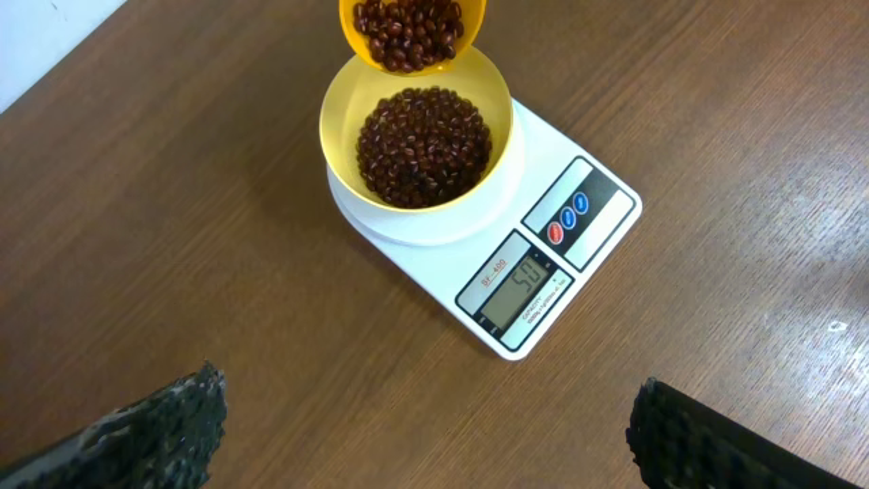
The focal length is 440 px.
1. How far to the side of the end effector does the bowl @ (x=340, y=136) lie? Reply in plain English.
About 0.063 m left.
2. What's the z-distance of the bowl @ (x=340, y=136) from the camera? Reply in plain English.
Roughly 0.291 m.
